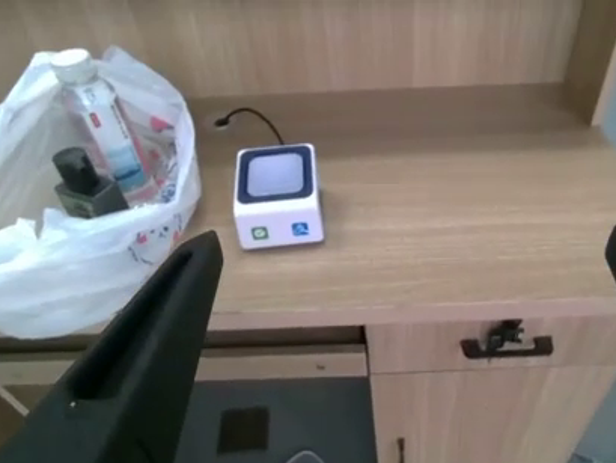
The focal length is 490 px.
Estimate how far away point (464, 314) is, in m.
0.522
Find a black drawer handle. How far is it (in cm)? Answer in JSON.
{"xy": [506, 332], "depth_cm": 57.4}
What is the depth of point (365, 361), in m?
0.617
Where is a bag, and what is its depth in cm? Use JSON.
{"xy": [38, 270], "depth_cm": 44.5}
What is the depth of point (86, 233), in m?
0.451
